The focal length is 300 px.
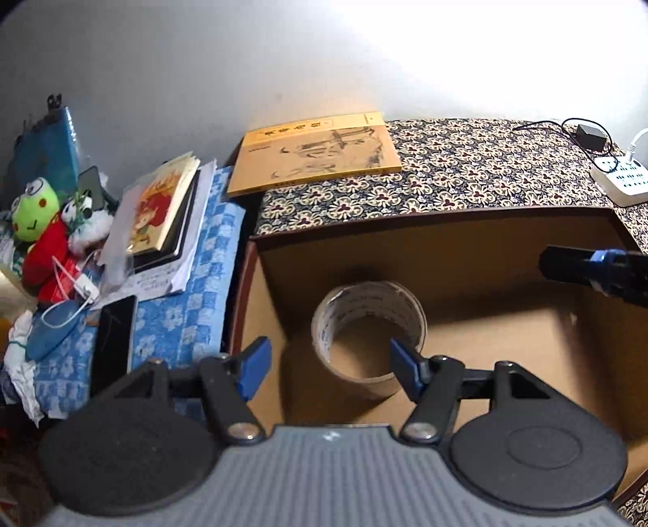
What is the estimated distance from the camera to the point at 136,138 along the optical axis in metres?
0.457

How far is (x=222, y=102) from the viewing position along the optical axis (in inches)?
17.57

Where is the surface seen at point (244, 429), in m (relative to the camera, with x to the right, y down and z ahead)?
(-0.021, 0.037, 0.060)

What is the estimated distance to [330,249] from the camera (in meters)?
0.210

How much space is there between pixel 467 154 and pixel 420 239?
29.3 centimetres

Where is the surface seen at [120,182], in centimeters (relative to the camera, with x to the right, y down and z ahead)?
(-46.9, -19.0, 51.8)

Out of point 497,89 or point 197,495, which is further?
point 497,89

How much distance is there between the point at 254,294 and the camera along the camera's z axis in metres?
0.194

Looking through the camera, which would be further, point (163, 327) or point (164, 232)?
point (164, 232)

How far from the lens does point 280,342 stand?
0.808 ft

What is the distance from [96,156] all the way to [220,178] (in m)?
0.328

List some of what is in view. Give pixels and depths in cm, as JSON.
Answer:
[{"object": "box", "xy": [446, 231], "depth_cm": 20.2}, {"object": "tape roll", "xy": [367, 324], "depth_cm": 26.3}]

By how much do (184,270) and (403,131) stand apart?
0.402m

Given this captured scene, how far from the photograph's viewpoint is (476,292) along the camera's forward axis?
264mm

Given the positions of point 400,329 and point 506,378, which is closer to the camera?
point 506,378

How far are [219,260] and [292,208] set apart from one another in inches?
4.45

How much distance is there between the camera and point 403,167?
0.398 meters

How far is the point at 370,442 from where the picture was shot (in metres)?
0.057
